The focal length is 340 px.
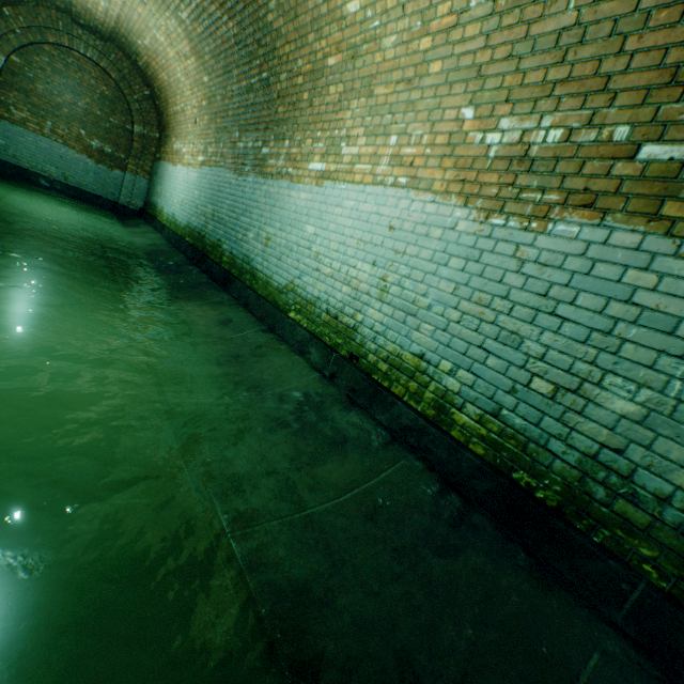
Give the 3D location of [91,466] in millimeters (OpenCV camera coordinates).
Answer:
(-1376, 684, 1878)

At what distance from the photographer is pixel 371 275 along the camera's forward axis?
3289 millimetres

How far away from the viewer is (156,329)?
3.71m

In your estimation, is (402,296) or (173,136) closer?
(402,296)

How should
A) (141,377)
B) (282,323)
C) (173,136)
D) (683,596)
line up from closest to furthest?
(683,596) → (141,377) → (282,323) → (173,136)

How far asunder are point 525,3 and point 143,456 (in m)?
3.85

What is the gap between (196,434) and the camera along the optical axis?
7.51ft

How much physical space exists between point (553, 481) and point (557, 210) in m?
1.65

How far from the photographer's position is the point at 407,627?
1.51 m

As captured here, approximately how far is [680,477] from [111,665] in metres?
2.45

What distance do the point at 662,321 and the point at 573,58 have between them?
67.4 inches

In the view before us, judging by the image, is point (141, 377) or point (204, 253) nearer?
point (141, 377)

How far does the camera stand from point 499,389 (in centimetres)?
226

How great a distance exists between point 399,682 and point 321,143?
187 inches

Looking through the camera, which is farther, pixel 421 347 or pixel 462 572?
pixel 421 347

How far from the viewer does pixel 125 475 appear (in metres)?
1.91

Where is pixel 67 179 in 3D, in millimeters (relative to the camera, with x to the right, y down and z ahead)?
(-8711, -5179, 10867)

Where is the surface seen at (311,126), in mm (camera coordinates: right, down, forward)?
(-390, -2755, 4375)

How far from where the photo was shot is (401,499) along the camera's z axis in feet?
7.05

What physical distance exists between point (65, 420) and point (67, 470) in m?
0.47

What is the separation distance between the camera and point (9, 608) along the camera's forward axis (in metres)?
1.19

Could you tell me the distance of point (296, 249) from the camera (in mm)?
4328

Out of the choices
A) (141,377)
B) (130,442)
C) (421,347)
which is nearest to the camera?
(130,442)
